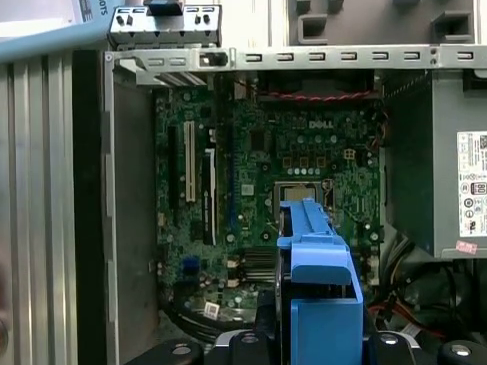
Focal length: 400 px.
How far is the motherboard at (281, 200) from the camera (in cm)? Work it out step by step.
Real size ≈ 24.2 cm
Edge pixels: (157, 200), (380, 200)
Size in the image = 380 − 157 = 223 px
Depth = focal length × real size ÷ size in the image = 400 × 24.2 ÷ 223 = 43.4 cm
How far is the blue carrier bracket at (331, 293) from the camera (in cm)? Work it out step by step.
Real size ≈ 2.0 cm
Edge pixels: (293, 297), (361, 291)
Size in the image = √((361 − 293)² + (297 − 291)²) = 68 px
Depth = focal length × real size ÷ size in the image = 400 × 2.0 ÷ 68 = 11.8 cm
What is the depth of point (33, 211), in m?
0.448
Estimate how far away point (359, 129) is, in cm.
42.8
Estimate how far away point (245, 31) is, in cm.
44.4
